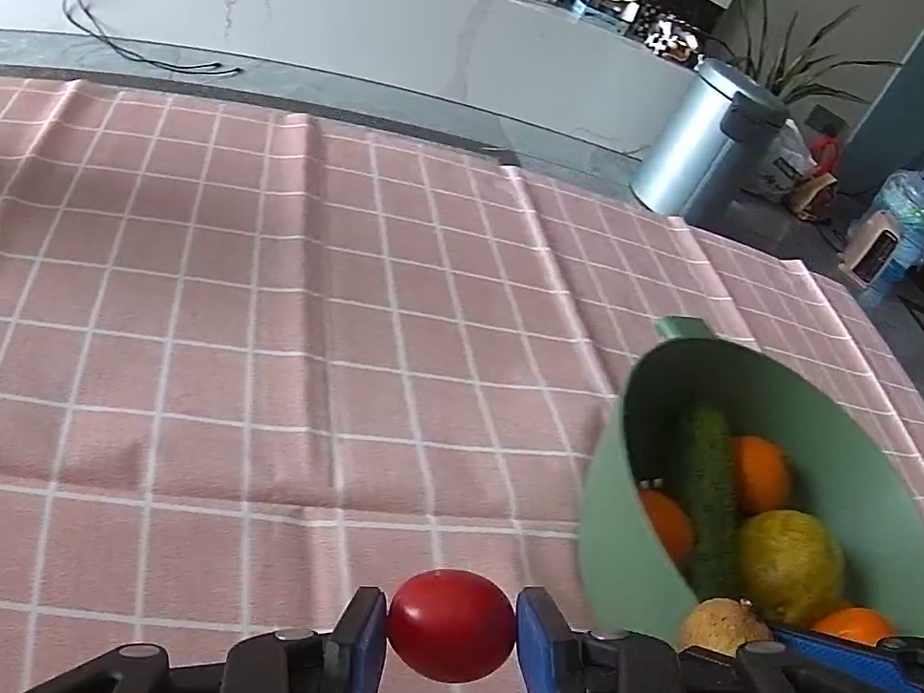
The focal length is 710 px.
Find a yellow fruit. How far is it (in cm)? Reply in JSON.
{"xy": [787, 555], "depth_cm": 28.6}
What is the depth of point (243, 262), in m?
0.357
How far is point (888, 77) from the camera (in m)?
1.933
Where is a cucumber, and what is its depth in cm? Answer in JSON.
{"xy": [702, 485], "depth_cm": 30.4}
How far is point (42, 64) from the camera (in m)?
1.129
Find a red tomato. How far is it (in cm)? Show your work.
Pixel: (447, 619)
Opposite edges: (451, 570), (451, 682)
Span in pixels = 682 − 570 = 112 px
Real span ≈ 2.4 cm
Distance from the camera = focal length × real span ÷ span in pixels = 710 × 2.4 ÷ 112 = 15.2 cm
